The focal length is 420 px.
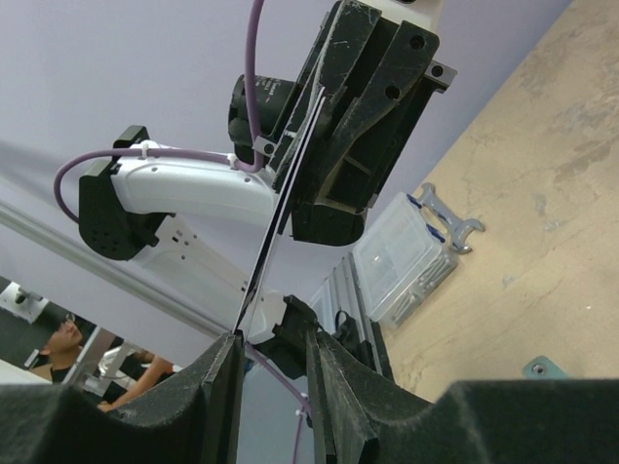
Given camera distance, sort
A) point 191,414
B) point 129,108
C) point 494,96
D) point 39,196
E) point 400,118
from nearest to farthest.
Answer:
point 191,414, point 400,118, point 494,96, point 129,108, point 39,196

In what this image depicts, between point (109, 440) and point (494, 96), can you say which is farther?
point (494, 96)

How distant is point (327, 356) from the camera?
0.345ft

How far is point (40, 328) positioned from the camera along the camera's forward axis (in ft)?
3.906

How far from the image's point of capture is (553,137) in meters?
0.518

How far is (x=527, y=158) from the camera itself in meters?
0.540

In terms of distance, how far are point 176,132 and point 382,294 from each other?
486 millimetres

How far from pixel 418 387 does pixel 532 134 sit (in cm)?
35.0

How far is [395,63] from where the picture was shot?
214 mm

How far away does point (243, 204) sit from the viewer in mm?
383

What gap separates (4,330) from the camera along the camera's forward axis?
1140 millimetres

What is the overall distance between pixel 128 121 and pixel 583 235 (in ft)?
2.405

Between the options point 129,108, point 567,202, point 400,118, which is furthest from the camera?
point 129,108

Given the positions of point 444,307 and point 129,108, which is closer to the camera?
point 444,307

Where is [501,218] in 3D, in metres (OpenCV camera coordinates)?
(0.228, -0.015, 0.519)

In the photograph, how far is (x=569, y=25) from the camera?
2.051 ft

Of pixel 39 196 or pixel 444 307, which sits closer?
pixel 444 307

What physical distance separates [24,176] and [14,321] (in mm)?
548

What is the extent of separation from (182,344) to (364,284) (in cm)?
66.0

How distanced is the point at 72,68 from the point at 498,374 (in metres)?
0.817

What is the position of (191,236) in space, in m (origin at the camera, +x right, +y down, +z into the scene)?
(-0.143, 0.005, 0.504)

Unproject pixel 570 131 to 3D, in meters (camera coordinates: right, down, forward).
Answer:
(0.295, -0.114, 0.498)

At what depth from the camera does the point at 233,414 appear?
0.104 meters
